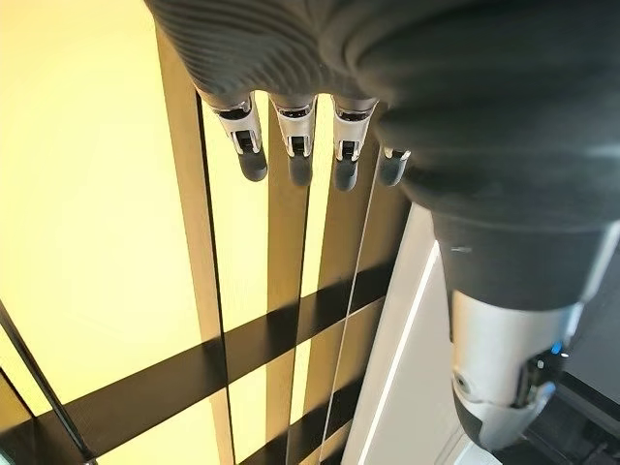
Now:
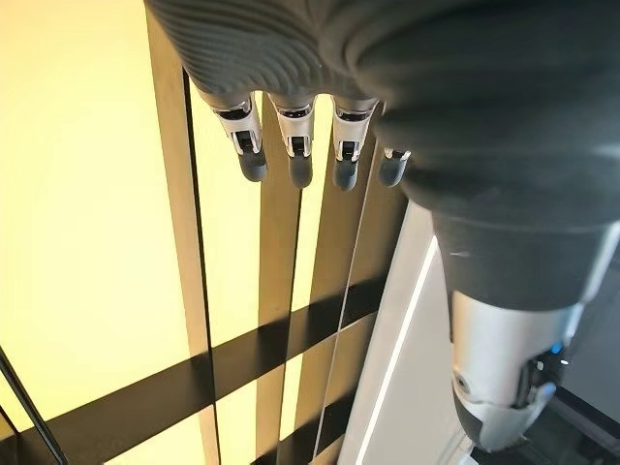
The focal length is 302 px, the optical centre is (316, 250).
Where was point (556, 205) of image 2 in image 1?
on the gripper
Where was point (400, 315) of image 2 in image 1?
[408, 300]
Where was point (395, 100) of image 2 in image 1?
on the gripper
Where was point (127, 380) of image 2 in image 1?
[142, 364]
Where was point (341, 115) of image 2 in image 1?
on the gripper
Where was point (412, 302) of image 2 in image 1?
[420, 287]
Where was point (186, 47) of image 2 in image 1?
on the gripper
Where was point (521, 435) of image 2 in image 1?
on the gripper
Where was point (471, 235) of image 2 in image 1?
on the gripper
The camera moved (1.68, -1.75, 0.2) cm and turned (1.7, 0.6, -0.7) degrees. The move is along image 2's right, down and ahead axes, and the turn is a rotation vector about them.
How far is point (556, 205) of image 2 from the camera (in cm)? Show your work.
In image 1: it moves with the camera, so can't triangulate
Depth by eye ≈ 5.9 cm
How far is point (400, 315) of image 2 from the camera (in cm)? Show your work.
In image 1: (408, 300)
Lens distortion: small
With the camera's turn undone = (408, 300) rotated by (-1.7, -0.6, 0.7) degrees = (404, 310)
Shift in y = 310 - 315 = -5 px, too small to triangulate
Depth by eye ≈ 106.3 cm
